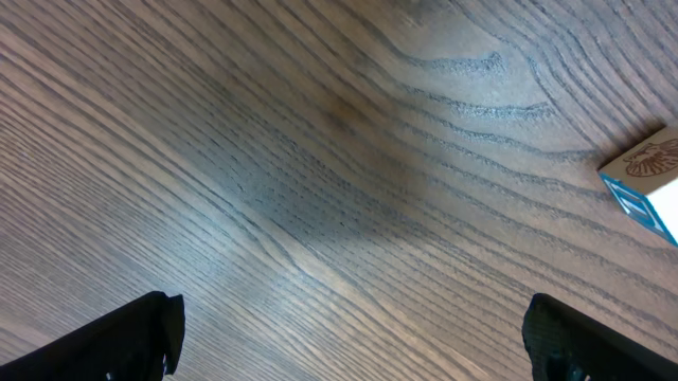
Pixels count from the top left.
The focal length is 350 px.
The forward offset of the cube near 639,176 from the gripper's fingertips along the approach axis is 4.8 centimetres.
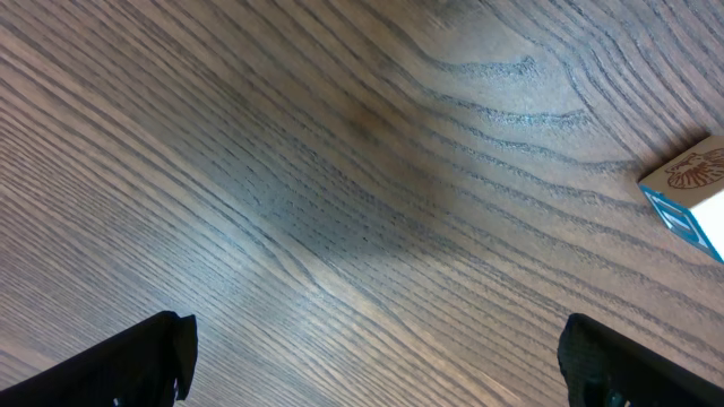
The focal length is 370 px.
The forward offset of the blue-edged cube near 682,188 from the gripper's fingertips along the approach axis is 4.8 centimetres.
